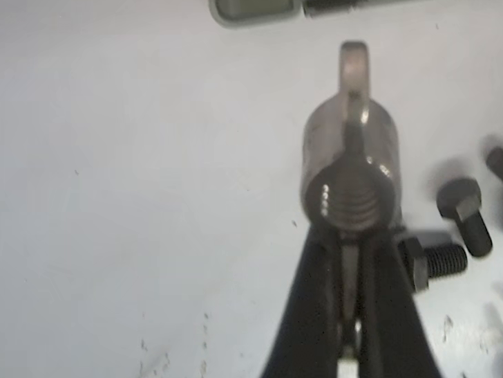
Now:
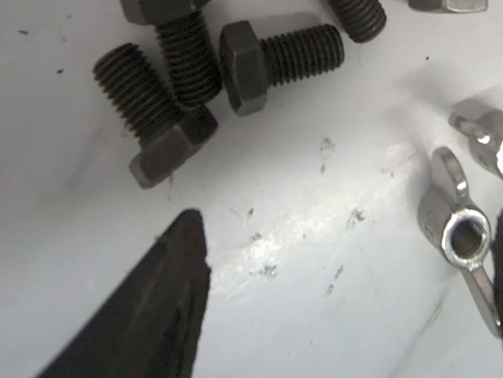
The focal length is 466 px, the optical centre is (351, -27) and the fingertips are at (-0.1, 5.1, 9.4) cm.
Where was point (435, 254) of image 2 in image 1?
out of view
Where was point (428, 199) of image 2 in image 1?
out of view
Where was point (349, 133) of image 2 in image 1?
[462, 317]
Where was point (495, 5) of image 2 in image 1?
out of view
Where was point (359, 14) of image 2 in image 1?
[478, 243]
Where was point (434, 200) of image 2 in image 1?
out of view
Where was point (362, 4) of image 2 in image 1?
[480, 238]
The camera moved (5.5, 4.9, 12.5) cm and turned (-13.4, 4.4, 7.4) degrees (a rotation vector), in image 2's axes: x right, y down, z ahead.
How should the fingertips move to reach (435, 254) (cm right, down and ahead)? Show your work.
Match in image 1: out of view, so can't triangulate
Estimated depth ≈ 15.8 cm
Right of the camera ≈ 2.9 cm
Down from the camera ≈ 8.9 cm
From the fingertips = (right, down, depth) − fingertips = (2.9, 8.9, 15.8) − (-0.1, 5.1, 9.4) = (3.0, 3.8, 6.4) cm
Between the fingers? no
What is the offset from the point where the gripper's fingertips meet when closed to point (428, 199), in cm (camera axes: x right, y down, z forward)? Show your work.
Match in image 1: out of view, so can't triangulate
Estimated depth ≈ 15.4 cm
Right of the camera ≈ 2.5 cm
Down from the camera ≈ 7.0 cm
From the fingertips = (right, down, depth) − fingertips = (2.5, 7.0, 15.4) − (-0.1, 5.1, 9.4) = (2.6, 1.9, 6.0) cm
Between the fingers? no
